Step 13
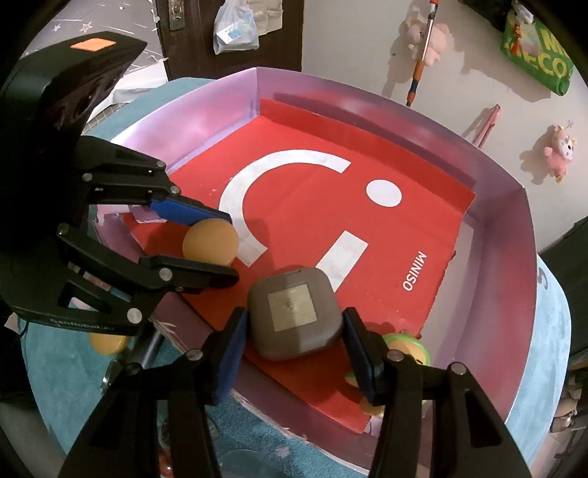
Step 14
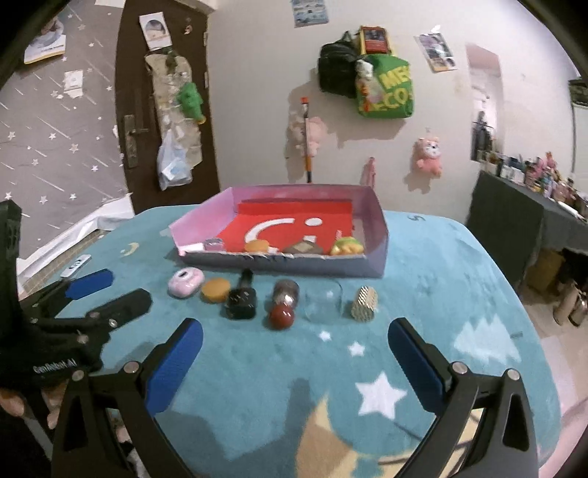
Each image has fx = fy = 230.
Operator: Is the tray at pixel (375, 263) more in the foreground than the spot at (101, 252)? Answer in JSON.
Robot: {"value": true}
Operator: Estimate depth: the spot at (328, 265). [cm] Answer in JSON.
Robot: {"value_cm": 27.9}
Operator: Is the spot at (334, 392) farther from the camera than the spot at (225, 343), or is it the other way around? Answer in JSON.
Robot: {"value": "spot at (225, 343)"}
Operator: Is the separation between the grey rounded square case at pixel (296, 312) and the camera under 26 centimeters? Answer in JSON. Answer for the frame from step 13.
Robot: {"value": true}
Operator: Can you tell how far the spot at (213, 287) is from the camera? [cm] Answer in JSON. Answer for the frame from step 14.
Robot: {"value_cm": 26.4}
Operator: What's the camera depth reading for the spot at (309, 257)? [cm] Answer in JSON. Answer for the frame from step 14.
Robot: {"value_cm": 27.1}
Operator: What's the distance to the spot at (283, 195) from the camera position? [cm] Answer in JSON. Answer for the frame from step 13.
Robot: {"value_cm": 18.0}
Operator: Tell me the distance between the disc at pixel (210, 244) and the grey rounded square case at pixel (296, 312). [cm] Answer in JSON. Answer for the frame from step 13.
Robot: {"value_cm": 6.9}
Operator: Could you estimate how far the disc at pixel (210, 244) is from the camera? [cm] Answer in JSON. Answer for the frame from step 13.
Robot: {"value_cm": 13.5}
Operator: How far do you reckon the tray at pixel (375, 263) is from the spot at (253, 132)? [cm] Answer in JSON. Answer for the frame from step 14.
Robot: {"value_cm": 137.2}
